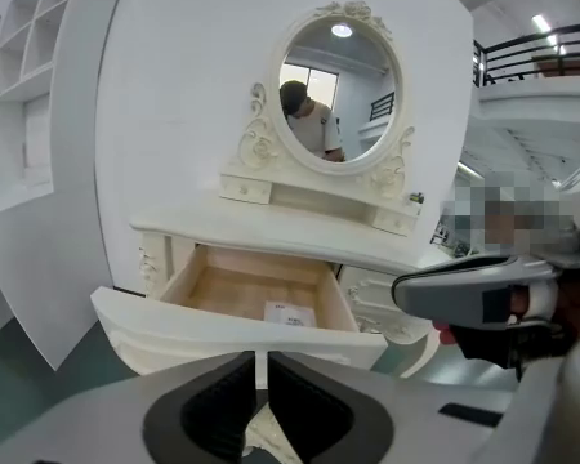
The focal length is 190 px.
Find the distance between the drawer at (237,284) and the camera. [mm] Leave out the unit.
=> 427
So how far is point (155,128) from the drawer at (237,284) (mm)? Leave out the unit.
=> 704
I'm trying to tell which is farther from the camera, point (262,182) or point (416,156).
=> point (416,156)
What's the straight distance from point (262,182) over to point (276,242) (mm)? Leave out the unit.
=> 302
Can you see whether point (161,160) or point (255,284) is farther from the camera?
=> point (161,160)
